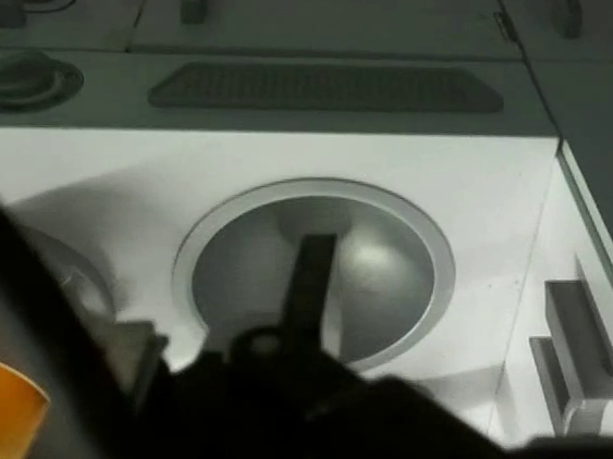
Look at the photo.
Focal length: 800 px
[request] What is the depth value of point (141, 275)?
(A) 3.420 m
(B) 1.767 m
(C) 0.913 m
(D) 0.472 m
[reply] D
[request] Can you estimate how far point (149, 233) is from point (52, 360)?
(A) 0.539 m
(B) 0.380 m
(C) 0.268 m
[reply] B
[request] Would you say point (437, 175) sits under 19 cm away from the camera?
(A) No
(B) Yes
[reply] A
